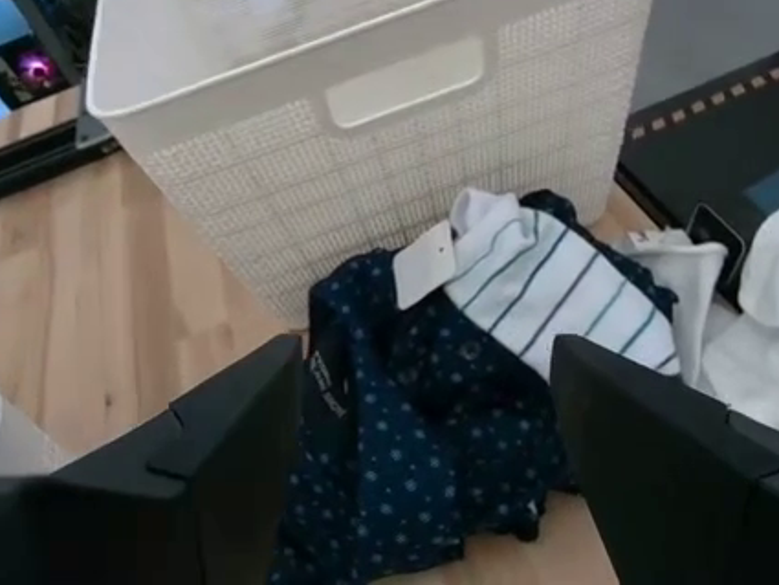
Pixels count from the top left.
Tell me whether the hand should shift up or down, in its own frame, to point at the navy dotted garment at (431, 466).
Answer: It's down.
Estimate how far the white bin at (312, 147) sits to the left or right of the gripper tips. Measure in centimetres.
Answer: Probably 4.6 centimetres to the left.
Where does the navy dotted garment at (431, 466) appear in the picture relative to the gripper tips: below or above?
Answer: The navy dotted garment at (431, 466) appears below the gripper tips in the picture.
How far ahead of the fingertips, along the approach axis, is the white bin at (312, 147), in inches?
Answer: Approx. 8.7 inches.
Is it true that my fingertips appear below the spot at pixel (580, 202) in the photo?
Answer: Yes.
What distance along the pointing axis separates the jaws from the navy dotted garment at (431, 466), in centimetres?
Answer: Roughly 14.4 centimetres ahead of the tips.
